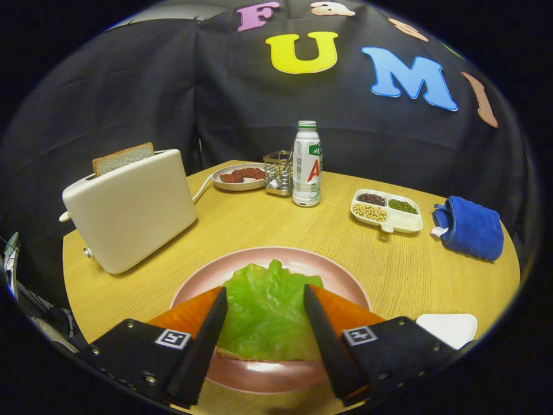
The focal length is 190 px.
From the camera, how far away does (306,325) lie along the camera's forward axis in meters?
0.111

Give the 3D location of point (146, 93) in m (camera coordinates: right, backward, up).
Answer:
(-0.557, -0.493, 0.586)

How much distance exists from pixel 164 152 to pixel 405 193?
59.8 centimetres

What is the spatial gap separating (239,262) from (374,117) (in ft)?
2.064

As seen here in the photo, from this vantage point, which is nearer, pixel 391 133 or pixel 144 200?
pixel 144 200

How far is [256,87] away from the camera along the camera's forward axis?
1.966ft

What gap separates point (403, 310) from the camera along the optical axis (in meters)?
0.150

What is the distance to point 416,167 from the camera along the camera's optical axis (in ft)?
1.615

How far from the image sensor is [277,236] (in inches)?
12.26

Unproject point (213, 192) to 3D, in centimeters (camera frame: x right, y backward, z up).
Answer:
(-17.1, -48.8, 4.7)

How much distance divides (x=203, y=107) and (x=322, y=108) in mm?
581

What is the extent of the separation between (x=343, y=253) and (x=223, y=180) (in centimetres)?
39.6

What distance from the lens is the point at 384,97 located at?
428 mm

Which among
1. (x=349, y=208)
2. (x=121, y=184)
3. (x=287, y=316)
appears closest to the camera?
(x=287, y=316)

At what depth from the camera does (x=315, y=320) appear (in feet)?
0.317

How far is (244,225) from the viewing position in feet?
1.127

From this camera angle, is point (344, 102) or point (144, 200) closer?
point (144, 200)
